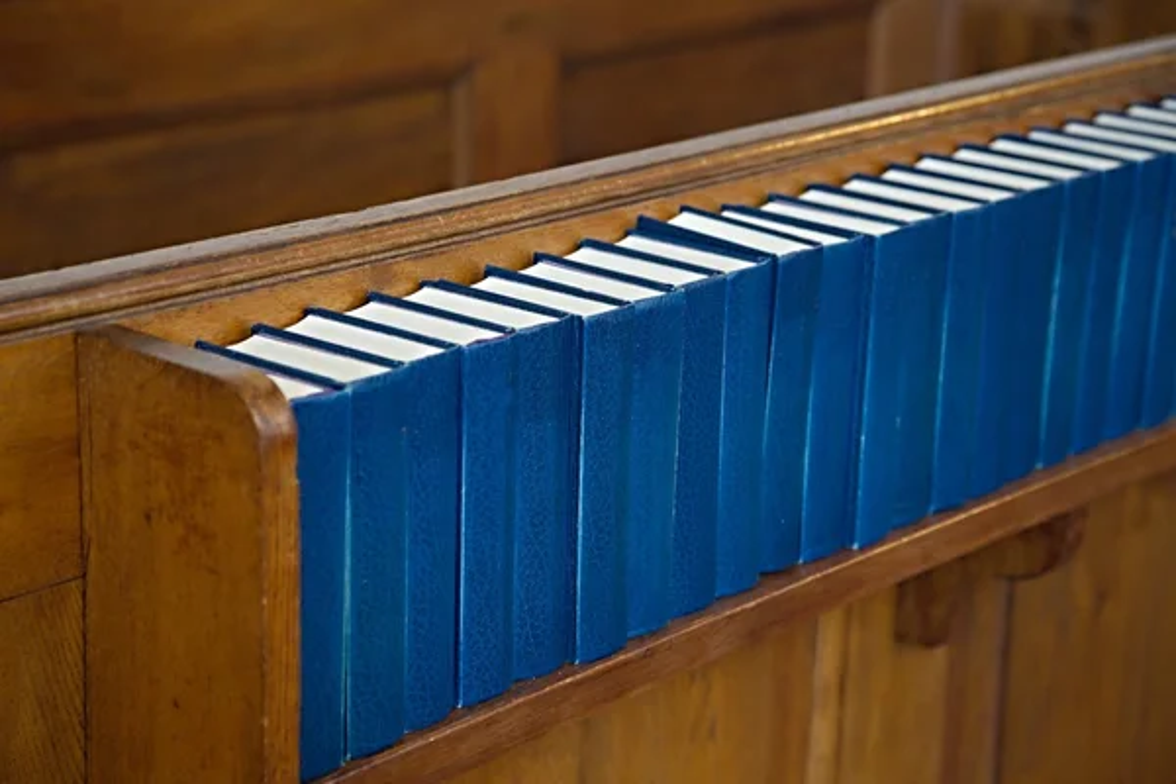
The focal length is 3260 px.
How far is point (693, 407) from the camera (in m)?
1.778
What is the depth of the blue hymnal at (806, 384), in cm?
186.3
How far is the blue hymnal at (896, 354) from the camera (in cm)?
191.8
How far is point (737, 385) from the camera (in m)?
1.803
